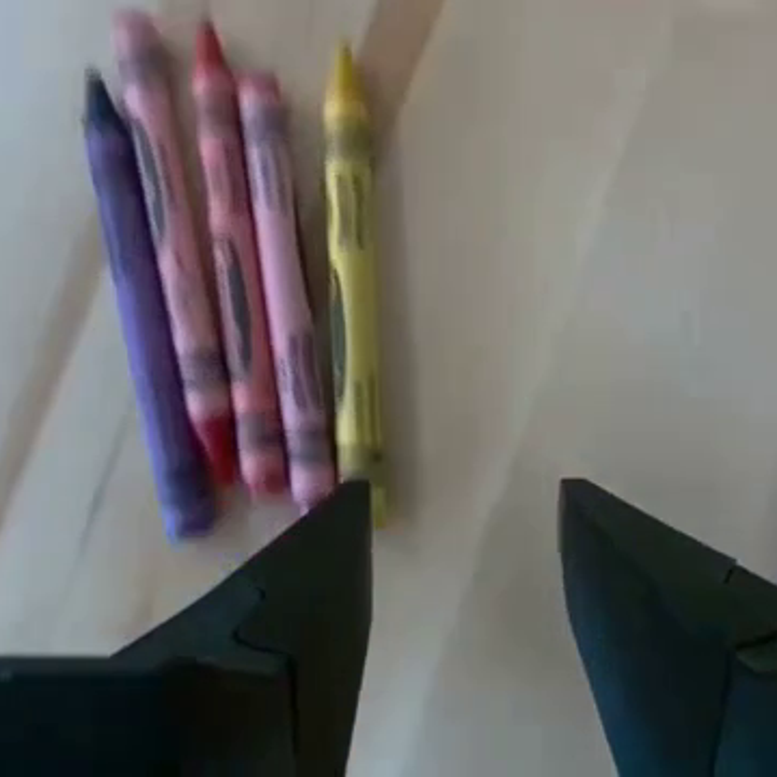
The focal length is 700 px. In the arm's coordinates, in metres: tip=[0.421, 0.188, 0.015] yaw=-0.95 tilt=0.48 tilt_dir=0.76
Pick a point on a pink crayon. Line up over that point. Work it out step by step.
Pink crayon: at (262, 104)
Spot straight below the gripper: (471, 511)
Gap right in the image ≈ -0.038 m
Gap up in the image ≈ 0.075 m
Image right, in the arm's axes = (cos(yaw), sin(yaw)) = (cos(-0.95), sin(-0.95)) = (0.582, -0.813)
Image up, in the arm's axes = (-sin(yaw), cos(yaw)) = (0.813, 0.582)
Move = gap right · image right + gap up · image up = -0.038 · (0.582, -0.813) + 0.075 · (0.813, 0.582) = (0.039, 0.075) m
Goal = tip + move = (0.421, 0.188) + (0.039, 0.075) = (0.460, 0.263) m
Length of the move = √(0.039² + 0.075²) = 0.085 m
Already lined up (within 0.02 m)? 0.085 ≥ 0.02, so no
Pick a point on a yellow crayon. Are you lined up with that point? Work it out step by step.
Yellow crayon: at (344, 111)
Spot straight below the gripper: (471, 511)
Gap right in the image ≈ -0.022 m
Gap up in the image ≈ 0.074 m
Image right, in the arm's axes = (cos(yaw), sin(yaw)) = (cos(-0.95), sin(-0.95)) = (0.582, -0.813)
Image up, in the arm's axes = (-sin(yaw), cos(yaw)) = (0.813, 0.582)
Move = gap right · image right + gap up · image up = -0.022 · (0.582, -0.813) + 0.074 · (0.813, 0.582) = (0.047, 0.061) m
Goal = tip + move = (0.421, 0.188) + (0.047, 0.061) = (0.468, 0.249) m
Length of the move = √(0.047² + 0.061²) = 0.077 m
Lined up (within 0.02 m)? 0.077 ≥ 0.02, so no
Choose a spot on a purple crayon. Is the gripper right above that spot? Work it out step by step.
Purple crayon: at (175, 460)
Spot straight below the gripper: (471, 511)
Gap right in the image ≈ -0.052 m
Gap up in the image ≈ 0.009 m
Image right, in the arm's axes = (cos(yaw), sin(yaw)) = (cos(-0.95), sin(-0.95)) = (0.582, -0.813)
Image up, in the arm's axes = (-sin(yaw), cos(yaw)) = (0.813, 0.582)
Move = gap right · image right + gap up · image up = -0.052 · (0.582, -0.813) + 0.009 · (0.813, 0.582) = (-0.023, 0.048) m
Goal = tip + move = (0.421, 0.188) + (-0.023, 0.048) = (0.398, 0.236) m
Length of the move = √((-0.023)² + 0.048²) = 0.053 m
Lined up (within 0.02 m)? 0.053 ≥ 0.02, so no
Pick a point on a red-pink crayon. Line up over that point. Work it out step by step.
Red-pink crayon: at (141, 52)
Spot straight below the gripper: (471, 511)
Gap right in the image ≈ -0.063 m
Gap up in the image ≈ 0.088 m
Image right, in the arm's axes = (cos(yaw), sin(yaw)) = (cos(-0.95), sin(-0.95)) = (0.582, -0.813)
Image up, in the arm's axes = (-sin(yaw), cos(yaw)) = (0.813, 0.582)
Move = gap right · image right + gap up · image up = -0.063 · (0.582, -0.813) + 0.088 · (0.813, 0.582) = (0.035, 0.102) m
Goal = tip + move = (0.421, 0.188) + (0.035, 0.102) = (0.456, 0.290) m
Length of the move = √(0.035² + 0.102²) = 0.108 m
Already lined up (within 0.02 m)? 0.108 ≥ 0.02, so no
